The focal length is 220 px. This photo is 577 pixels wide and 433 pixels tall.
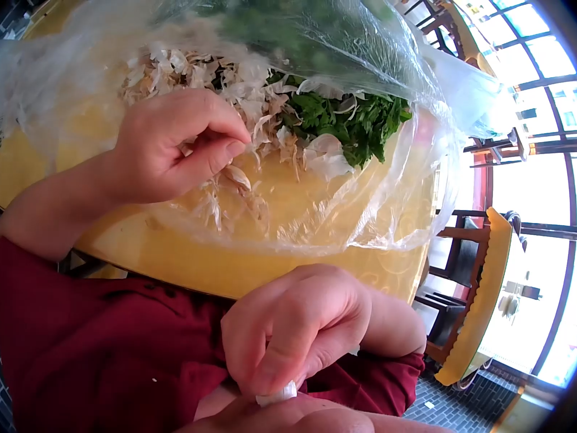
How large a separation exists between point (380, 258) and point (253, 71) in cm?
27.8

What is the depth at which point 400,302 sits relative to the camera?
0.21 m

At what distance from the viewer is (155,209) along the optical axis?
199 millimetres

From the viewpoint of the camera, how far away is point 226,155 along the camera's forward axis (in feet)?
0.46

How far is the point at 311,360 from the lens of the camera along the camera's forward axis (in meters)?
0.10

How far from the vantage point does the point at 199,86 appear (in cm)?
17.5

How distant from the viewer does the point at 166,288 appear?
0.646 ft

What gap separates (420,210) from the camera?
313 millimetres

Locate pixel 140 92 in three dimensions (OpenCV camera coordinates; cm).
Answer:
(-14.4, -12.6, 15.7)

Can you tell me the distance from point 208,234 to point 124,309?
113mm

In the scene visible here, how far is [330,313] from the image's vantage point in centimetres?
9.0

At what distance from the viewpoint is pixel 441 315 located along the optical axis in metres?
0.89

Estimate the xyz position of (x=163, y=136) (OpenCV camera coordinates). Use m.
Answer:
(-0.068, -0.046, 0.103)

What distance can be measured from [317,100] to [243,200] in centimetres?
13.2

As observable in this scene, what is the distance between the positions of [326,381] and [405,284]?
211 millimetres

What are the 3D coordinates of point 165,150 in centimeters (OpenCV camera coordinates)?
(-7.3, -4.0, 11.3)
